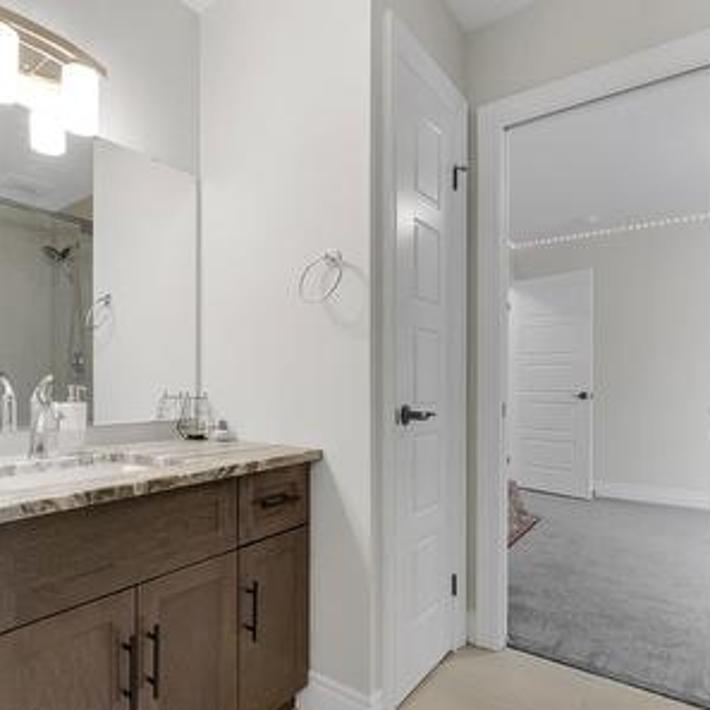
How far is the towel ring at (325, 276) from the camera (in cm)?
178.0
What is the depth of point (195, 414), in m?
2.10
